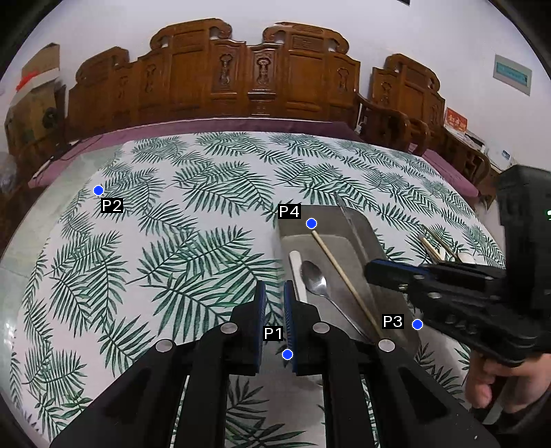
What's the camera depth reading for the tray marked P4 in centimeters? 29.1
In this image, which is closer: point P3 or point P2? point P3
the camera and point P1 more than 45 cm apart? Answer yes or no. No.
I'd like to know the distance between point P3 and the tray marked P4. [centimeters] 20.6
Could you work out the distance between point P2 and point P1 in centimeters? 50.2
